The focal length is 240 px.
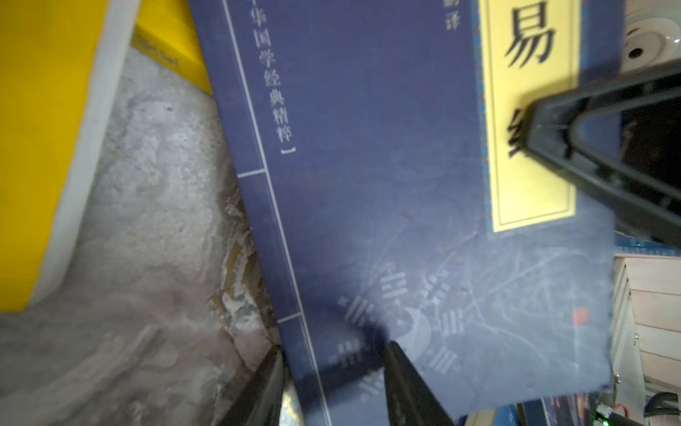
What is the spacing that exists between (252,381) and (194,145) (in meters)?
0.07

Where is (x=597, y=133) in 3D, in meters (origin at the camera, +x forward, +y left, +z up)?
(0.082, -0.090, 0.027)

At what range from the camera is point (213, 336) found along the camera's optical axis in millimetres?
84

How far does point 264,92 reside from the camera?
74 millimetres

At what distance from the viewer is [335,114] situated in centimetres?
7.8

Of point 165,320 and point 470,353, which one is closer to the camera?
point 165,320

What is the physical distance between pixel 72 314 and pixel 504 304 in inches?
5.71

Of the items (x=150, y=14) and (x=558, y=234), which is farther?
(x=558, y=234)

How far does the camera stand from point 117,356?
0.07 m

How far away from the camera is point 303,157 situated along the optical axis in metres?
0.08

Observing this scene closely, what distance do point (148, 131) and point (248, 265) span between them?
53 mm

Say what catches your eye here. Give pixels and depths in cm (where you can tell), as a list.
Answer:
- navy book (387,202): 8.5 cm
- yellow book (37,129)

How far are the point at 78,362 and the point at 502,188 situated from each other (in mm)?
144

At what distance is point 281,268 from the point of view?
0.08 meters

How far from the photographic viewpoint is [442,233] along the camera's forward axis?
0.291 ft

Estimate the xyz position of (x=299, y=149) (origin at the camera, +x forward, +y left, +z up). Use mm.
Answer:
(78, 12, 21)

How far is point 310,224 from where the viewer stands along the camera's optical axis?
8.2cm
